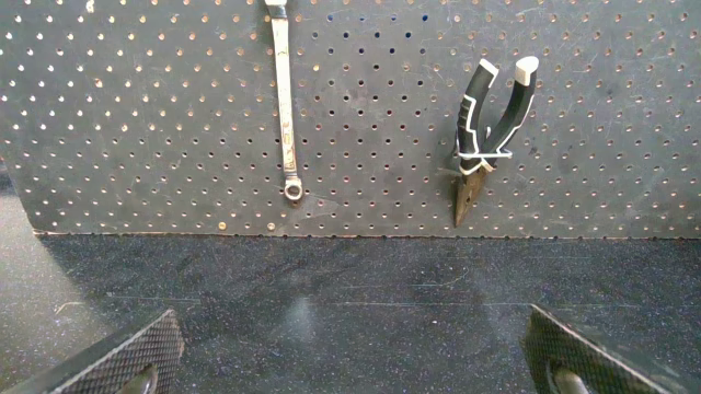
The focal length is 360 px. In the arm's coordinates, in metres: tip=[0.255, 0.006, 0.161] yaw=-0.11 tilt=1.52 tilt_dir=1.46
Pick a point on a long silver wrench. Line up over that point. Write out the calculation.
Long silver wrench: pixel (284, 99)
Spot straight below the gripper: below the image
Error right in the image ≈ -0.068 m
Error up in the image ≈ 0.245 m
Image right, in the arm's axes = (cos(yaw), sin(yaw)) = (cos(-0.11), sin(-0.11)) = (0.994, -0.110)
Image up, in the arm's axes = (-sin(yaw), cos(yaw)) = (0.110, 0.994)
Move = error right × image right + error up × image up = -0.068 × (0.994, -0.110) + 0.245 × (0.110, 0.994) = (-0.041, 0.251) m
New position = tip + move = (0.255, 0.006) + (-0.041, 0.251) = (0.214, 0.257) m
Length of the move = √((-0.041)² + 0.251²) = 0.254 m
Lined up to begin with (within 0.02 m)? 0.254 ≥ 0.02, so no
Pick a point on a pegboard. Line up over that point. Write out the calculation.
Pegboard: pixel (130, 120)
Spot straight below the gripper: below the image
Error right in the image ≈ -0.216 m
Error up in the image ≈ 0.244 m
Image right, in the arm's axes = (cos(yaw), sin(yaw)) = (cos(-0.11), sin(-0.11)) = (0.994, -0.110)
Image up, in the arm's axes = (-sin(yaw), cos(yaw)) = (0.110, 0.994)
Move = error right × image right + error up × image up = -0.216 × (0.994, -0.110) + 0.244 × (0.110, 0.994) = (-0.188, 0.266) m
New position = tip + move = (0.255, 0.006) + (-0.188, 0.266) = (0.067, 0.272) m
Length of the move = √((-0.188)² + 0.266²) = 0.326 m
Lined up to begin with (within 0.02 m)? 0.326 ≥ 0.02, so no
